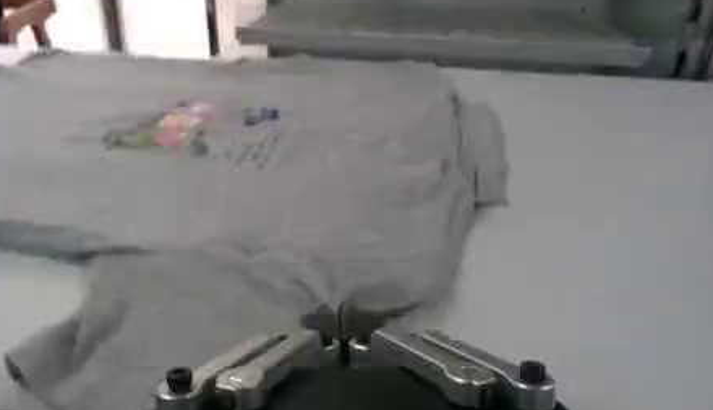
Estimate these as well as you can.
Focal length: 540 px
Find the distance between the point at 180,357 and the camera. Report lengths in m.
Maybe 0.234 m.
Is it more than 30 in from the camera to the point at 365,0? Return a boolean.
true
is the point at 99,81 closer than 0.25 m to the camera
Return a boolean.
false
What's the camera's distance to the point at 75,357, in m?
The depth is 0.229 m.
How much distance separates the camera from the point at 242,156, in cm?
43.3 cm or so.
